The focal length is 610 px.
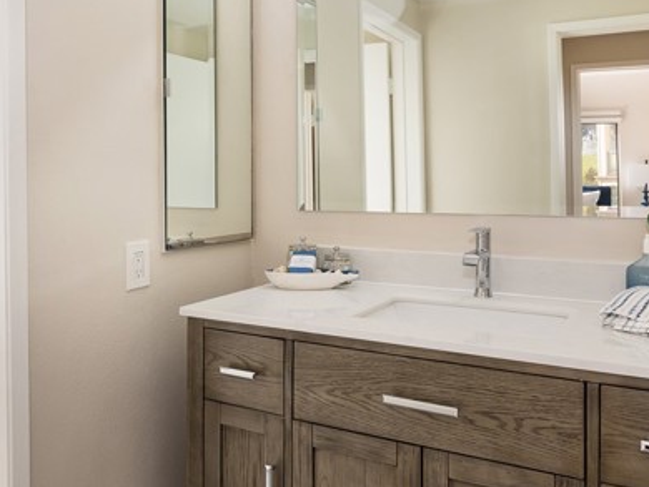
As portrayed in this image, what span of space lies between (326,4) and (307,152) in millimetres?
499

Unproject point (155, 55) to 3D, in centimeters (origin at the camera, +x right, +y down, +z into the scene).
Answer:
(-48, -54, 172)

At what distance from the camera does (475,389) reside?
1229 mm

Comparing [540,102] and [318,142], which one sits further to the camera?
[318,142]

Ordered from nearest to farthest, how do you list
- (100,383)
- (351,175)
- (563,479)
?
(563,479)
(100,383)
(351,175)

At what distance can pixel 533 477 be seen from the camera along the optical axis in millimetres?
1180

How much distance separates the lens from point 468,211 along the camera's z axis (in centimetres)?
180

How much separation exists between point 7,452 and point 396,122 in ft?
4.46

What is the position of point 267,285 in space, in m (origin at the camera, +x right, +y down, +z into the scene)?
(-0.19, 0.13, 2.01)

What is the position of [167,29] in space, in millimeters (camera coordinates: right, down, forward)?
(-454, -623, 1734)

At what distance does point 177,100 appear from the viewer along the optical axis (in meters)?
1.78

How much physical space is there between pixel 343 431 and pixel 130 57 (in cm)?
112

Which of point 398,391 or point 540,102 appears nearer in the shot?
point 398,391

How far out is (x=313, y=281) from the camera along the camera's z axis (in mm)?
1816

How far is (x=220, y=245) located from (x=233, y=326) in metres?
0.54

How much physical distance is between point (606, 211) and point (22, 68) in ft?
4.90

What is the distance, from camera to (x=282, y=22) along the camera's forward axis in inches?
80.6

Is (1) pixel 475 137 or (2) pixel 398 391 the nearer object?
(2) pixel 398 391

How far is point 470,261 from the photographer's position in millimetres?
1688

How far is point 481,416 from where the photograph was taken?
1.23m

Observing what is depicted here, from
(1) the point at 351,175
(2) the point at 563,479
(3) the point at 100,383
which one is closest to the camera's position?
(2) the point at 563,479

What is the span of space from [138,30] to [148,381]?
3.22 feet

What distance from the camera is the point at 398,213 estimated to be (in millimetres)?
1920
